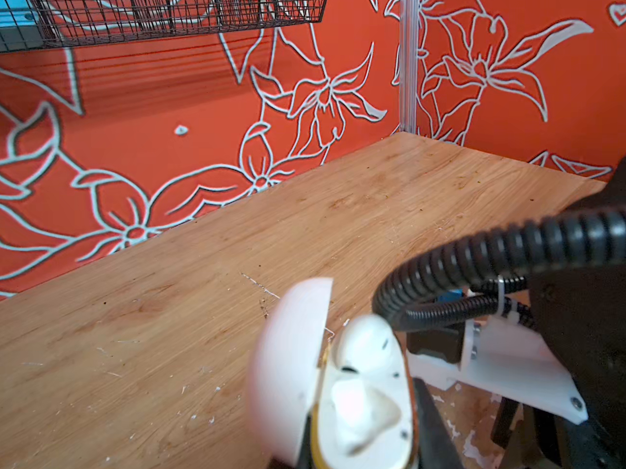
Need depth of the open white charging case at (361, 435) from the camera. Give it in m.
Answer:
roughly 0.069 metres
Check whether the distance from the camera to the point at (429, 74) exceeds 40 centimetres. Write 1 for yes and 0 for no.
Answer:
1
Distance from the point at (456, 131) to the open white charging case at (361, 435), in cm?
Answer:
roughly 86.0 centimetres
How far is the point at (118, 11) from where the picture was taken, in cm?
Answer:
roughly 46.5 centimetres
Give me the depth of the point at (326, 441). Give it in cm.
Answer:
roughly 6.8 centimetres
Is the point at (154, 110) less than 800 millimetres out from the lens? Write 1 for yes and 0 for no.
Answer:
1
